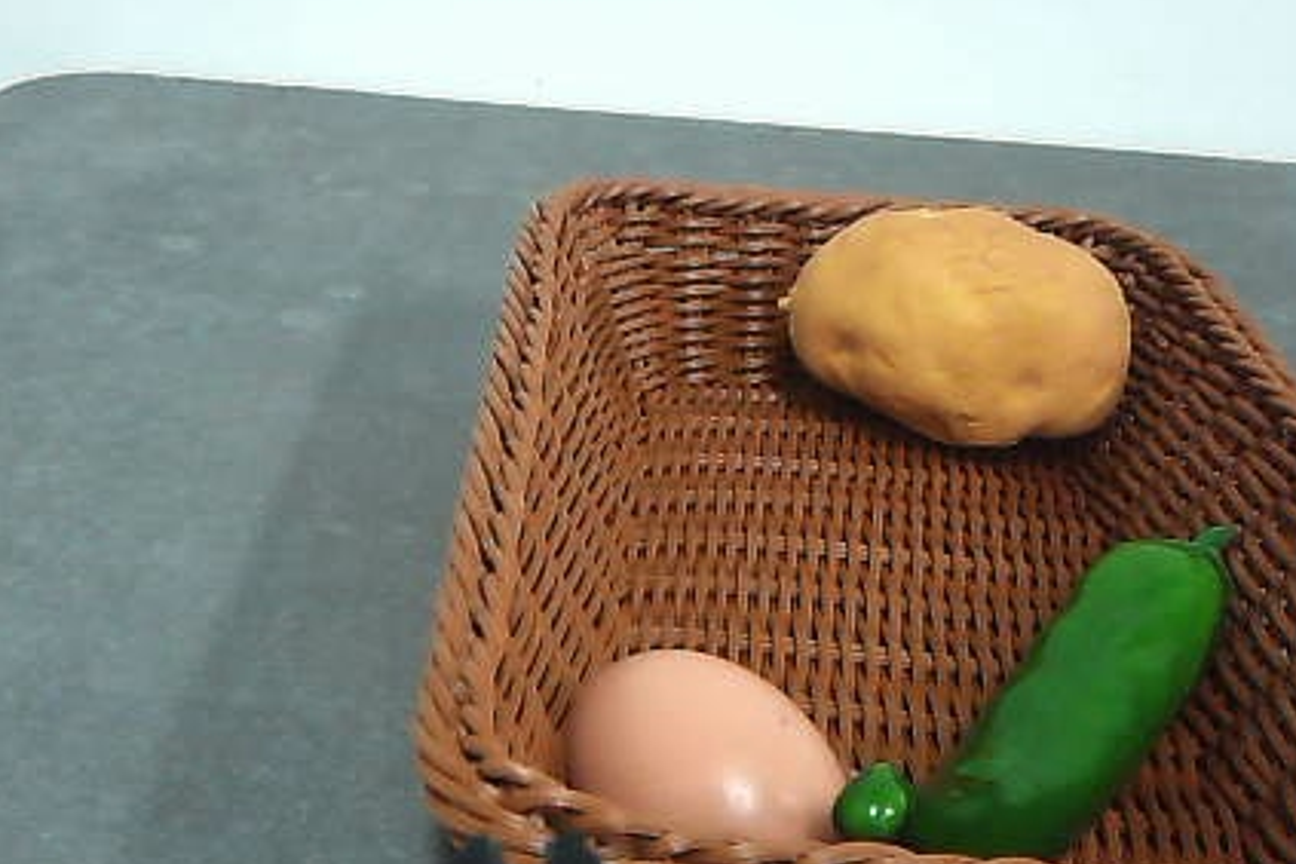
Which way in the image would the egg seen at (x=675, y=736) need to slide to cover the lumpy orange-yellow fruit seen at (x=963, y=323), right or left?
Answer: right
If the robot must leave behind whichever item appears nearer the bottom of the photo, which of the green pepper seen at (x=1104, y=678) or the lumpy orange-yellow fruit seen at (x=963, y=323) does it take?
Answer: the lumpy orange-yellow fruit
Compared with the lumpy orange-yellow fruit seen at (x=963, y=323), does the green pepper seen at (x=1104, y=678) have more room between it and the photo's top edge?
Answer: yes
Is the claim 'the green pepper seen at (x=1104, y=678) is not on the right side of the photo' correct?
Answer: no
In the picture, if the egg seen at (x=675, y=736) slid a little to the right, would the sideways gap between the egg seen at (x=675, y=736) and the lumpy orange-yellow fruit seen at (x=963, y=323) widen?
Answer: no
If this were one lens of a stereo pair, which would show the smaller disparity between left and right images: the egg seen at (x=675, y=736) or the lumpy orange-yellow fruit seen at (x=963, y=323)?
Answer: the lumpy orange-yellow fruit
